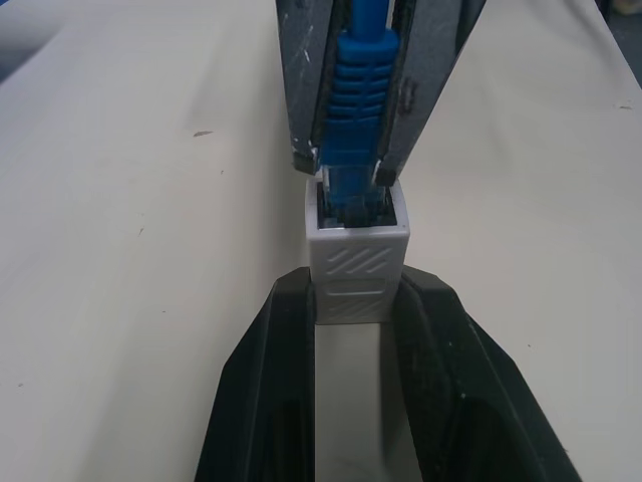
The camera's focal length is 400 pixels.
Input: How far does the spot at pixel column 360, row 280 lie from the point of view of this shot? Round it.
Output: Close to 9 centimetres.
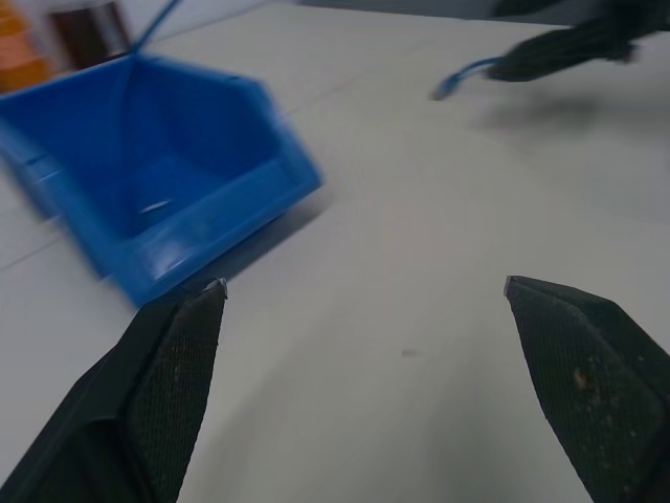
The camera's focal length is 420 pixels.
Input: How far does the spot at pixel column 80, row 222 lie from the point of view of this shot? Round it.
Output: Close to 21 centimetres.
